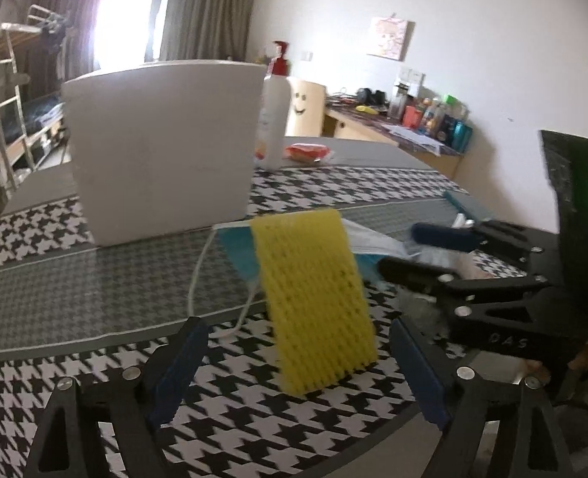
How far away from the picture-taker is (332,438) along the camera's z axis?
0.407ft

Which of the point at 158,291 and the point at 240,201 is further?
the point at 240,201

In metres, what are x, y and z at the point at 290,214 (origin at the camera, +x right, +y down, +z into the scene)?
(-0.002, -0.017, 0.185)

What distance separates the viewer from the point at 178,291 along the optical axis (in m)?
0.192

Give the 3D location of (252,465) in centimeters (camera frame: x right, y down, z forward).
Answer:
(-2.4, 12.5, 10.4)

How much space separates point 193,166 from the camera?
0.720ft

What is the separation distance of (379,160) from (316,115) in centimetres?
68.1

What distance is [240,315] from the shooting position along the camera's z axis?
18.7 cm

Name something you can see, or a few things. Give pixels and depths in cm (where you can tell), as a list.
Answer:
- yellow foam net sleeve (317,299)
- white foam box (164,150): 19.5 cm

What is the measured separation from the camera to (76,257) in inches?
7.52

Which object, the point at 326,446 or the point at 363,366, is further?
the point at 363,366

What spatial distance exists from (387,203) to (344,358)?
281 millimetres

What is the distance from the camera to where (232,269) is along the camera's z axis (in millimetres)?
222

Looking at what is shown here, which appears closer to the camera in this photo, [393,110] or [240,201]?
[240,201]

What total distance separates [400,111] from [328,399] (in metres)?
1.377

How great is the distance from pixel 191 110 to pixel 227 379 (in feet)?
0.664

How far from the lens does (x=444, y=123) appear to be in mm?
1053

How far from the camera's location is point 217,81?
0.589 feet
